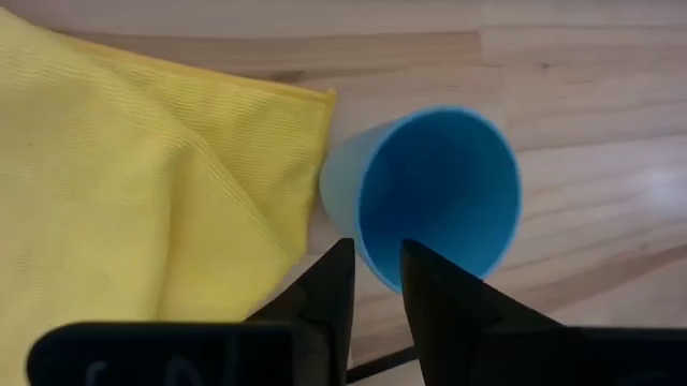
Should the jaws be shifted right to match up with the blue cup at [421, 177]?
Yep
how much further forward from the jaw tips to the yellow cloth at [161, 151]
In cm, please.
7.5
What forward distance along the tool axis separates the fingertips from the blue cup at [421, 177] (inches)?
4.1
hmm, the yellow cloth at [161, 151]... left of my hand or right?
left
